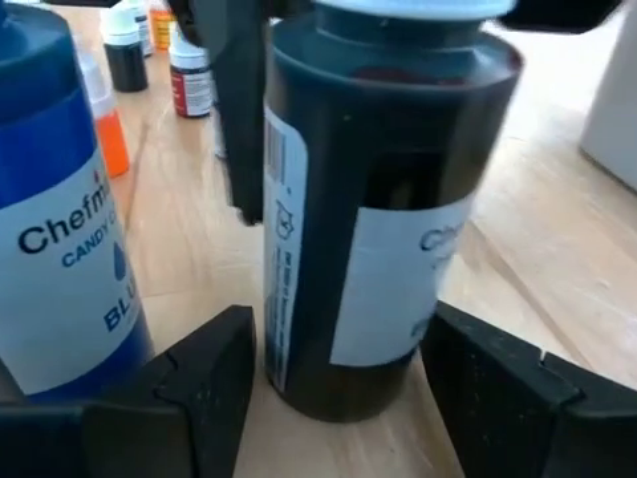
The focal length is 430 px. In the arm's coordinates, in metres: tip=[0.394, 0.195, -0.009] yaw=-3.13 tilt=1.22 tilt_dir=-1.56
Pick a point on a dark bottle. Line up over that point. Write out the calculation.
Dark bottle: pixel (380, 199)
Spot straight below the gripper: (337, 324)
Gap right in the picture ≈ 0.000 m
Gap up in the picture ≈ -0.022 m (as if seen from straight overhead; perspective puts the point's pixel above the landing spot)
Picture right, in the arm's axes = (cos(yaw), sin(yaw)) = (cos(-3.13), sin(-3.13)) = (-1.000, -0.012)
Picture up, in the arm's axes = (-sin(yaw), cos(yaw)) = (0.012, -1.000)
Move = gap right × picture right + gap up × picture up = 0.000 × (-1.000, -0.012) + (-0.022) × (0.012, -1.000) = (0.000, 0.022) m
Goal = tip + move = (0.394, 0.195) + (0.000, 0.022) = (0.394, 0.217) m
Distance to move = √(0.000² + 0.022²) = 0.022 m
Lined up before moving (within 0.02 m)? 0.022 ≥ 0.02, so no
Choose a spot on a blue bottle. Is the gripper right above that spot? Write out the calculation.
Blue bottle: pixel (3, 199)
Spot straight below the gripper: (337, 324)
Gap right in the picture ≈ -0.047 m
Gap up in the picture ≈ -0.027 m (as if seen from straight overhead; perspective puts the point's pixel above the landing spot)
Picture right, in the arm's axes = (cos(yaw), sin(yaw)) = (cos(-3.13), sin(-3.13)) = (-1.000, -0.012)
Picture up, in the arm's axes = (-sin(yaw), cos(yaw)) = (0.012, -1.000)
Move = gap right × picture right + gap up × picture up = -0.047 × (-1.000, -0.012) + (-0.027) × (0.012, -1.000) = (0.047, 0.028) m
Goal = tip + move = (0.394, 0.195) + (0.047, 0.028) = (0.441, 0.223) m
Distance to move = √(0.047² + 0.028²) = 0.055 m
Lined up (within 0.02 m)? 0.055 ≥ 0.02, so no
